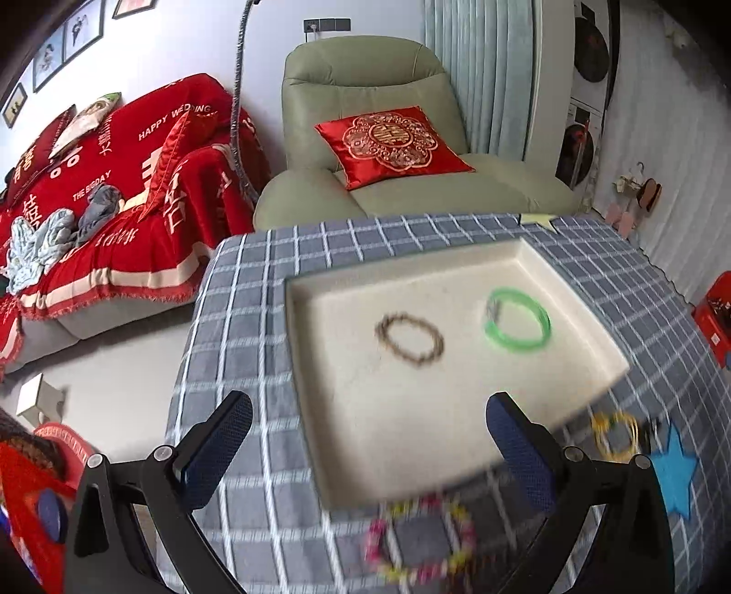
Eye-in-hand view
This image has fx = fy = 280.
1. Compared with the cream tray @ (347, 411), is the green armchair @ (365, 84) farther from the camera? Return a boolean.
true
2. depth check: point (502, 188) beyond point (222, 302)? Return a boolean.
true
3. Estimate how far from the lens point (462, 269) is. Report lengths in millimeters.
314 mm
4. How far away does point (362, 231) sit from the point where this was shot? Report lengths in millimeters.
383 mm
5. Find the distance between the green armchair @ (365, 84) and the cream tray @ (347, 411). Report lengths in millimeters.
1209 mm
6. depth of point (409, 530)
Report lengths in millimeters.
143 mm
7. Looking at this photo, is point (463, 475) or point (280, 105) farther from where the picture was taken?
point (280, 105)
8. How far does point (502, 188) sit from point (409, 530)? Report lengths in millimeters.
849 mm
